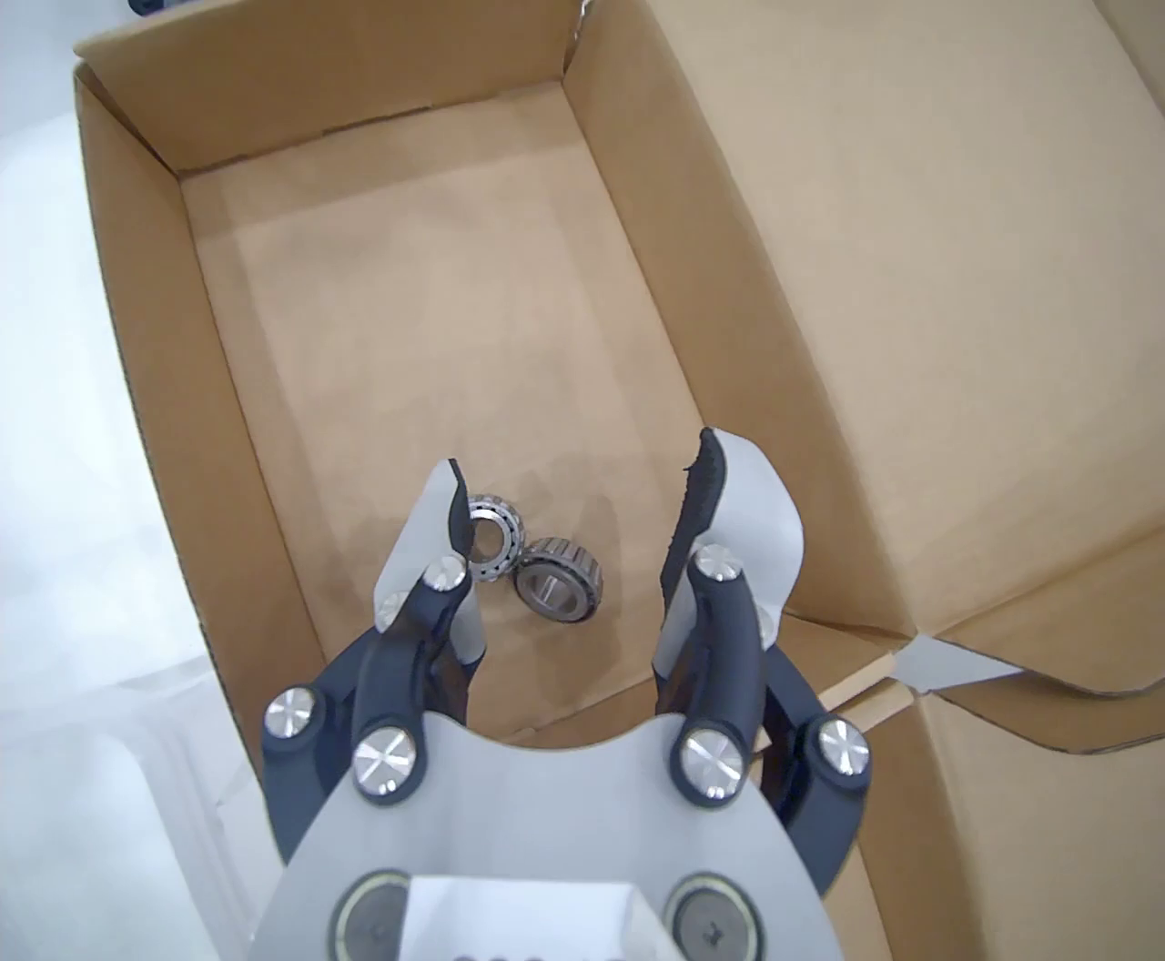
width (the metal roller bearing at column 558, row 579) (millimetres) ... 36
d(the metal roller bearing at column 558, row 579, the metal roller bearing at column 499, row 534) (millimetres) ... 36
